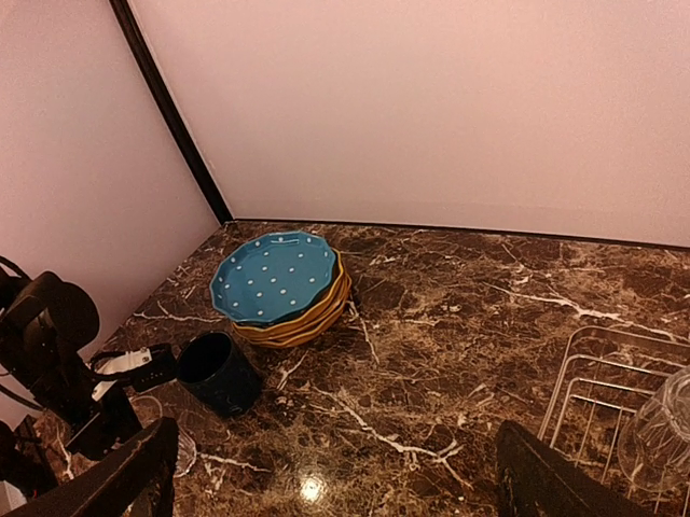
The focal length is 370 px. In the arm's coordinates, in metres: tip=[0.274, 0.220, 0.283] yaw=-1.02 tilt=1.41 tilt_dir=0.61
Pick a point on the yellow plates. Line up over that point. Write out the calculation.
Yellow plates: pixel (313, 321)
Going straight down, the gripper lands: below the image
Error right in the image ≈ -0.109 m
Error up in the image ≈ 0.303 m
Image right, in the arm's axes = (cos(yaw), sin(yaw)) = (cos(-1.02), sin(-1.02)) = (0.523, -0.852)
Image up, in the arm's axes = (-sin(yaw), cos(yaw)) = (0.852, 0.523)
Move = error right · image right + error up · image up = -0.109 · (0.523, -0.852) + 0.303 · (0.852, 0.523) = (0.201, 0.251) m
Goal = tip + move = (0.274, 0.220) + (0.201, 0.251) = (0.475, 0.471) m
Distance to move = √(0.201² + 0.251²) = 0.322 m
Lined up already (within 0.02 m)? 0.322 ≥ 0.02, so no
